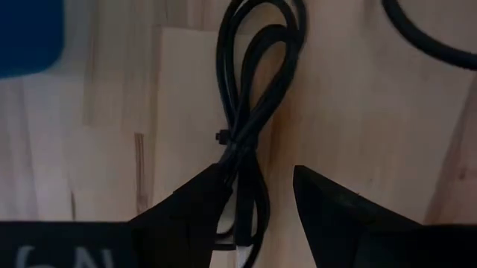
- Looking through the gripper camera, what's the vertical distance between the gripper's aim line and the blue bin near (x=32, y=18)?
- 6.7 cm up
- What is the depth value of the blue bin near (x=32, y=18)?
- 9.7 cm
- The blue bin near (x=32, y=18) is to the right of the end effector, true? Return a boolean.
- false
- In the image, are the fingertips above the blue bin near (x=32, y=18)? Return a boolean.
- false
